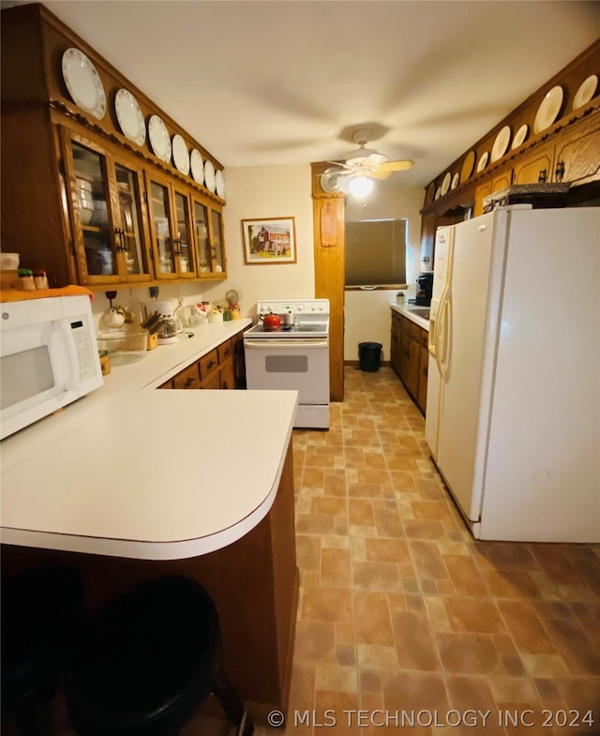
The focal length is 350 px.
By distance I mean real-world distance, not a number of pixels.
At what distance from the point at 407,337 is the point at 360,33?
8.90 ft

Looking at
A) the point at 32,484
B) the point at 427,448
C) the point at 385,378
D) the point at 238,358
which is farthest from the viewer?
the point at 385,378

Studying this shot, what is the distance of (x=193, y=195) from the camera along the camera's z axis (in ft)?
9.37

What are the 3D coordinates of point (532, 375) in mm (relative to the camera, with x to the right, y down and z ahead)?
(1085, 35, 1642)

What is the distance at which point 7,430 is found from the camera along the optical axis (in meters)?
1.04

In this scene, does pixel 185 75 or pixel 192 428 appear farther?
pixel 185 75

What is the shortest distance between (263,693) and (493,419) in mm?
1441

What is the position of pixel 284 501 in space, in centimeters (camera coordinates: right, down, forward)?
(-5, 47, 123)

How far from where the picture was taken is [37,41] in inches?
55.8

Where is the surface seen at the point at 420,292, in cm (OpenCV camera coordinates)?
(152, -95, 444)

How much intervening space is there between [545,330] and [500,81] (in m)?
1.53

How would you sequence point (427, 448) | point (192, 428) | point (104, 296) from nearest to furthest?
point (192, 428) < point (104, 296) < point (427, 448)

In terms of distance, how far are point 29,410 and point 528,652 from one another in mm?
1964

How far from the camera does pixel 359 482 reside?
2.38 m

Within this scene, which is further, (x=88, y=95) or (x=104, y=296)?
(x=104, y=296)

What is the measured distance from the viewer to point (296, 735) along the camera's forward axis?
43.8 inches

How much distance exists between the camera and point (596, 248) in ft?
4.84

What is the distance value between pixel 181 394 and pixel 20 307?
586 mm

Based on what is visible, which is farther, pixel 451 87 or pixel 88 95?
pixel 451 87

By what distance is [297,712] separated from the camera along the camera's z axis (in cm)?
117

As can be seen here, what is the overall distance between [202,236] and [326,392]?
1.78 metres

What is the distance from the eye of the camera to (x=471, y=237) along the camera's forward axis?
178 cm

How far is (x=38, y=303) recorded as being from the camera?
3.74 ft
